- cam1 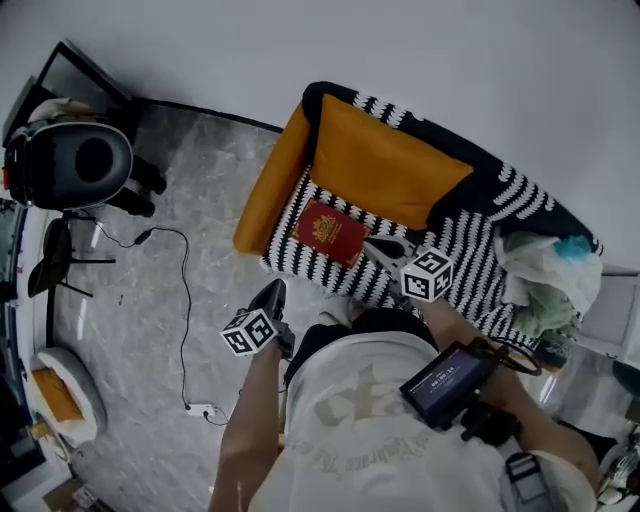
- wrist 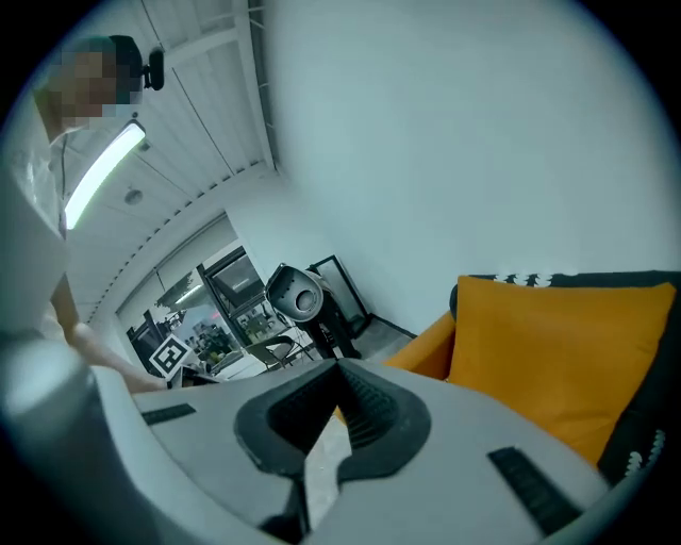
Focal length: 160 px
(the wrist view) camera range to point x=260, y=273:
204 centimetres.
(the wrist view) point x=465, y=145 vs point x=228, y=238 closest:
Point x=465, y=145.
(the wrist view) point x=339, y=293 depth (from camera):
200 centimetres.
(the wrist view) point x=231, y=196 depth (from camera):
194 centimetres.
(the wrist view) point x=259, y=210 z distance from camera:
203 centimetres.
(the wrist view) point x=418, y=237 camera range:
68 centimetres.
